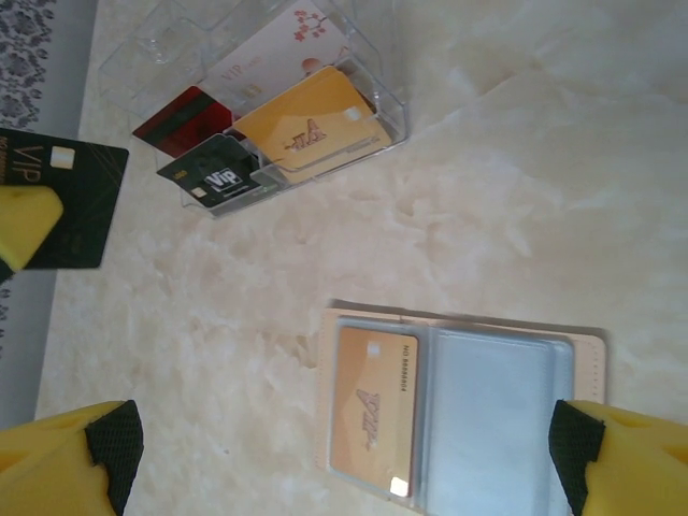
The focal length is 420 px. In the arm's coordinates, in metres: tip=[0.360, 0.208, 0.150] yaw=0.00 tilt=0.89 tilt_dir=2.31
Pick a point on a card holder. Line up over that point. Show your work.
Card holder: at (505, 409)
Spot straight below the gripper: (528, 373)
Error right in the picture ~ -0.011 m
Error up in the picture ~ -0.017 m
Picture right, in the arm's axes = (cos(yaw), sin(yaw)) = (cos(0.00), sin(0.00)) = (1.000, 0.000)
Picture up, in the arm's axes = (-sin(yaw), cos(yaw)) = (0.000, 1.000)
Move = error right * picture right + error up * picture up = -0.011 * (1.000, 0.000) + (-0.017) * (0.000, 1.000) = (-0.011, -0.017) m
New position = tip + move = (0.360, 0.208) + (-0.011, -0.017) = (0.349, 0.191) m
Length of the move = sqrt((-0.011)**2 + (-0.017)**2) = 0.02025 m
Lined up to begin with (within 0.02 m)? 0.02025 >= 0.02, so no
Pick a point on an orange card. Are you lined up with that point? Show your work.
Orange card: at (371, 414)
Spot straight below the gripper: (528, 373)
Error right in the picture ~ -0.087 m
Error up in the picture ~ -0.027 m
Picture right, in the arm's axes = (cos(yaw), sin(yaw)) = (cos(0.00), sin(0.00)) = (1.000, 0.000)
Picture up, in the arm's axes = (-sin(yaw), cos(yaw)) = (0.000, 1.000)
Move = error right * picture right + error up * picture up = -0.087 * (1.000, 0.000) + (-0.027) * (0.000, 1.000) = (-0.087, -0.027) m
New position = tip + move = (0.360, 0.208) + (-0.087, -0.027) = (0.273, 0.181) m
Length of the move = sqrt((-0.087)**2 + (-0.027)**2) = 0.091 m
Lined up (within 0.02 m)? 0.091 >= 0.02, so no
